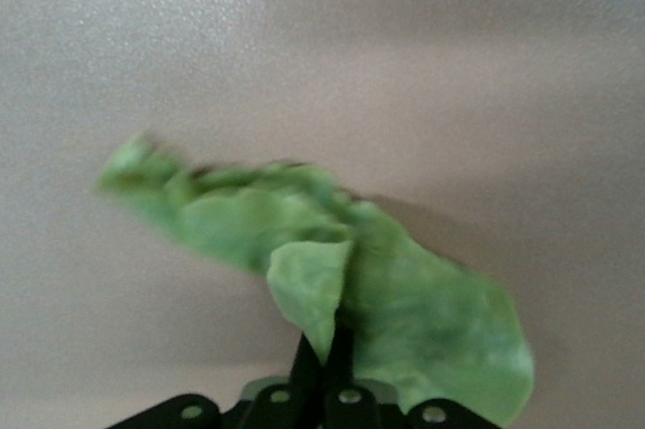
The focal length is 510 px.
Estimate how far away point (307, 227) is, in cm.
14.6
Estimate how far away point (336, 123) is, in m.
0.142
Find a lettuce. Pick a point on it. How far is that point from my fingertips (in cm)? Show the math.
Where the fingertips would meet: pixel (327, 374), depth ≈ 16.4 cm
Lettuce: pixel (438, 327), depth ≈ 15.3 cm
Ahead = object depth - fingertip depth = 15.3 - 16.4 = -1.1 cm
Right of the fingertips ≈ 3.4 cm
Down from the fingertips ≈ -1.8 cm
Distance = √(ahead² + right² + down²) = √((-1.1)² + 3.4² + (-1.8)²) = 4.0 cm
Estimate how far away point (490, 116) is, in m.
0.138
